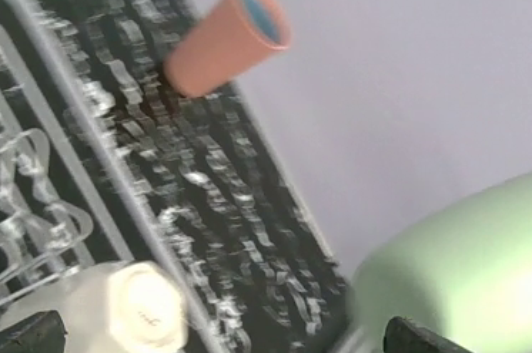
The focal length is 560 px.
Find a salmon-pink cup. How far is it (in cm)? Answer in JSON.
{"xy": [246, 29], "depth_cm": 57.5}
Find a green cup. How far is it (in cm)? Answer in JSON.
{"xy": [495, 271], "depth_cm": 20.7}
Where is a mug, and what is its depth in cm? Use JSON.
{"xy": [121, 311], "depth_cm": 31.4}
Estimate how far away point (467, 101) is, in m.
0.697
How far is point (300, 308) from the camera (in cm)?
68.4
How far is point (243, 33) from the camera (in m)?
0.579
